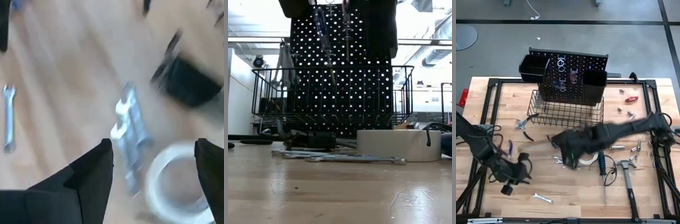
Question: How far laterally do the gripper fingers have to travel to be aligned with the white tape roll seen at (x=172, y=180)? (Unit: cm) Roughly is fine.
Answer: 5 to the right

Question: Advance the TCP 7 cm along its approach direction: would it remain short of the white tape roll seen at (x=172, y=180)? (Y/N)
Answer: Y

